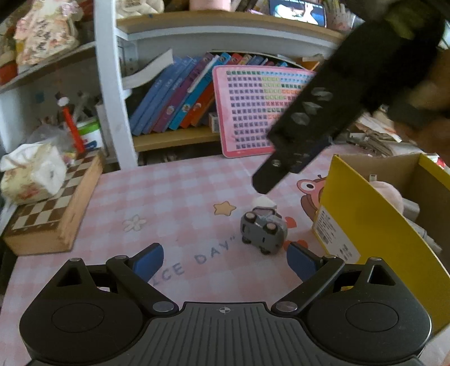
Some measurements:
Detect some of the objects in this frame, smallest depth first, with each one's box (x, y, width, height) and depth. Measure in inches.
- gray toy car: [240, 207, 47, 48], 9.6 in
- white green plastic container: [77, 117, 27, 33], 16.9 in
- blue book: [143, 57, 52, 77], 17.0 in
- blue book: [132, 57, 50, 79], 17.2 in
- blue book: [129, 64, 45, 67], 17.6 in
- pink alphabet chart board: [213, 65, 102, 93], 17.7 in
- blue book: [247, 56, 17, 9], 18.1 in
- blue book: [171, 53, 60, 73], 18.9 in
- orange book: [299, 61, 21, 10], 19.3 in
- orange book: [180, 53, 63, 75], 19.4 in

